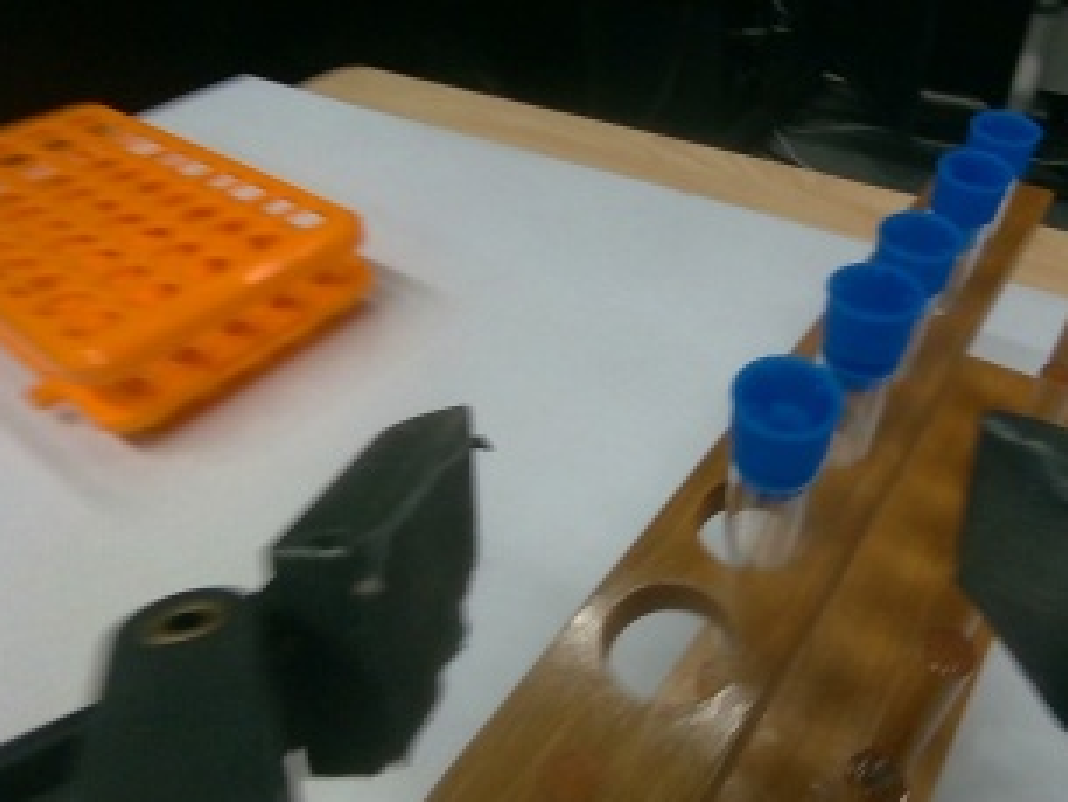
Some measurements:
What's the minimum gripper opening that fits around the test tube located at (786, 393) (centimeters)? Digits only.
1.3
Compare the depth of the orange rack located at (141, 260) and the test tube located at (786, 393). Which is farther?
orange rack
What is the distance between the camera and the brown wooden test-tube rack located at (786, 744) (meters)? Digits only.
0.184
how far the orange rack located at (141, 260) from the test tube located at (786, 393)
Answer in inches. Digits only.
11.6
